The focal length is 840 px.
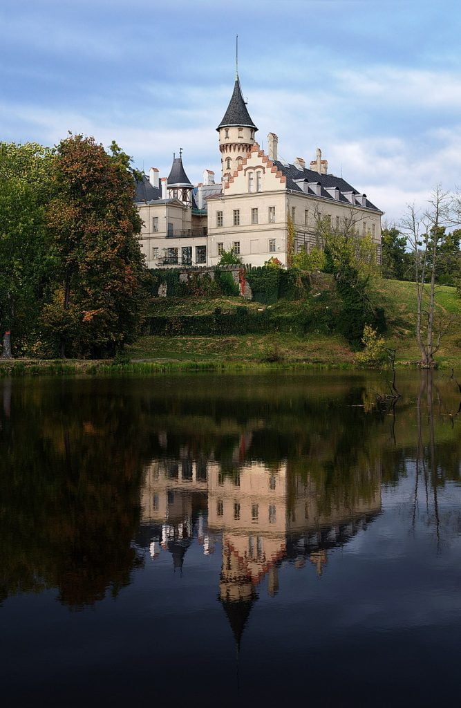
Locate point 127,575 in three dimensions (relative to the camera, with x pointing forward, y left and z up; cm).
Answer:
(955, 118, -253)

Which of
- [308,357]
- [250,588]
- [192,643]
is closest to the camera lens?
[192,643]

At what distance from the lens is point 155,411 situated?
27.4 meters

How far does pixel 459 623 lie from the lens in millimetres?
8062

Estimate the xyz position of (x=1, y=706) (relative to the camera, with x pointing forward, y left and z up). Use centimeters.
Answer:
(637, 174, -269)

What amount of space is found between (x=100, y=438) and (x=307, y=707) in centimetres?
1483

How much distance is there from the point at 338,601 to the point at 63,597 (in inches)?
114

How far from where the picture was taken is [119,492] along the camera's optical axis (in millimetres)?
14055

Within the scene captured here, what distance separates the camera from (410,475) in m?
15.8

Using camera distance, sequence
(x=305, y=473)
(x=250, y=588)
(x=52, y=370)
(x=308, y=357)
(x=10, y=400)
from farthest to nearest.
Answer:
(x=308, y=357), (x=52, y=370), (x=10, y=400), (x=305, y=473), (x=250, y=588)

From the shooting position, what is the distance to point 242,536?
36.7 ft

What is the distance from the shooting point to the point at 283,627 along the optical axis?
25.9 feet

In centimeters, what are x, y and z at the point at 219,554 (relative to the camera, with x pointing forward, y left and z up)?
(1043, 14, -250)

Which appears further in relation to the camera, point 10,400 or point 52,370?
point 52,370

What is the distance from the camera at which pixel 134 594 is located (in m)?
8.91

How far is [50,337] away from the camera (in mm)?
54344

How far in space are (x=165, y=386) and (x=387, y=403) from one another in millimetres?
12825

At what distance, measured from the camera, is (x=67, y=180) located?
176 feet

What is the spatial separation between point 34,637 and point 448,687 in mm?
3706

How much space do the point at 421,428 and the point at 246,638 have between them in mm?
15966

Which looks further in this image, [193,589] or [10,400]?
[10,400]

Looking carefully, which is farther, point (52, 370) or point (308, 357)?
point (308, 357)

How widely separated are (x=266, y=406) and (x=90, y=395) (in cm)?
804
